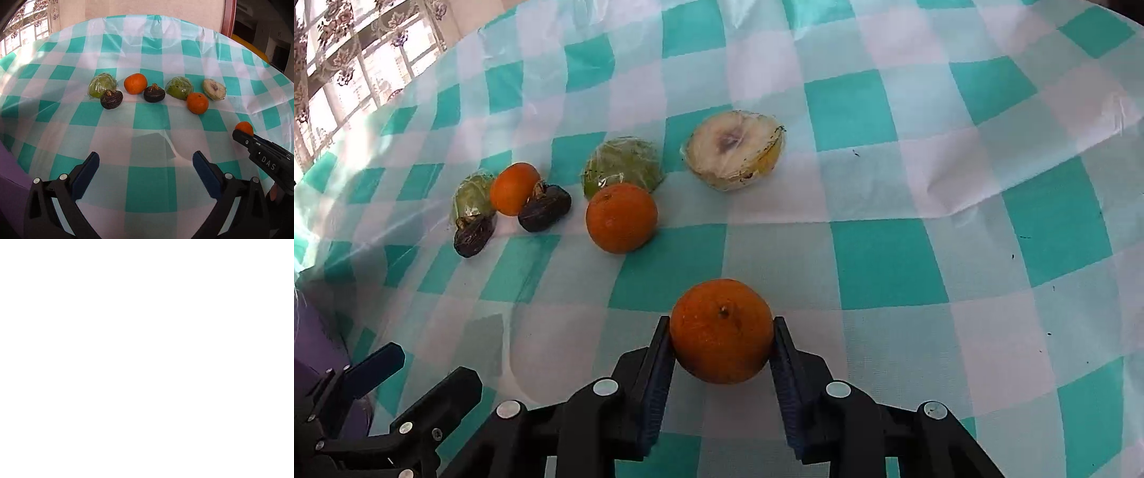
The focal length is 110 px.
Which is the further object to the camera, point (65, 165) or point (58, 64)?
point (58, 64)

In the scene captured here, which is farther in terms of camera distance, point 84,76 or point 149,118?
point 84,76

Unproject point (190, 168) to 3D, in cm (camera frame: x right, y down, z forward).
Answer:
(5.6, 6.0, 12.7)

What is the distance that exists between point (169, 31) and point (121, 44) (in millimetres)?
135

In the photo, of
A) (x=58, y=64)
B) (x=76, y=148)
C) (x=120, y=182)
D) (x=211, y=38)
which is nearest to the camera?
(x=120, y=182)

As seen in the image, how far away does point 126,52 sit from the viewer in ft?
0.850

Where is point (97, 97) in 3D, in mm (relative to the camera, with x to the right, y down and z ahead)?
(-96, -46, 204)

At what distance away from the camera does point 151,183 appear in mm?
114

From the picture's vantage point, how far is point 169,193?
0.107m

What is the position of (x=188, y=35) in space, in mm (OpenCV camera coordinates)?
(120, -241, 238)

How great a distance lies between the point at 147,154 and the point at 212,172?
0.086m

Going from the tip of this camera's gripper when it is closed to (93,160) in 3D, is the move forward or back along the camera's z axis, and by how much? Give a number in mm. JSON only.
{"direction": "back", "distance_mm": 41}

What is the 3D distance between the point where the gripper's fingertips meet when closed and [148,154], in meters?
0.012

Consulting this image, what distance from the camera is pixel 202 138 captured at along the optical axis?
0.157 meters

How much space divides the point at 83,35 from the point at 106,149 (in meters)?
0.321

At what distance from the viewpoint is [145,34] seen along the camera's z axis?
9.47 inches

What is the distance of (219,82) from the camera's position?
0.791 feet

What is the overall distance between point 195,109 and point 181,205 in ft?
0.488

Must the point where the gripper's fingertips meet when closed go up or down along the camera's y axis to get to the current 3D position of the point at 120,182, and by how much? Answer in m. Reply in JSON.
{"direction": "down", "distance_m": 0.036}

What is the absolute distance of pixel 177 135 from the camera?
0.160m

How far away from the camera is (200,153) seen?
91 mm

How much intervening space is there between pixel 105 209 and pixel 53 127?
164 mm

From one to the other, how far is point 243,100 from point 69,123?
1.346 feet

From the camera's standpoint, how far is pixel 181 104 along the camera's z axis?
20.6 cm

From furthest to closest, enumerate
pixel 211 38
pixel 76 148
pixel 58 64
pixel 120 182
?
1. pixel 211 38
2. pixel 58 64
3. pixel 76 148
4. pixel 120 182

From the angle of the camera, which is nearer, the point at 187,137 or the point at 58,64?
the point at 187,137

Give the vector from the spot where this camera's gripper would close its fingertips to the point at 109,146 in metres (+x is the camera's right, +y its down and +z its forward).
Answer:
(-0.049, 0.000, 0.012)
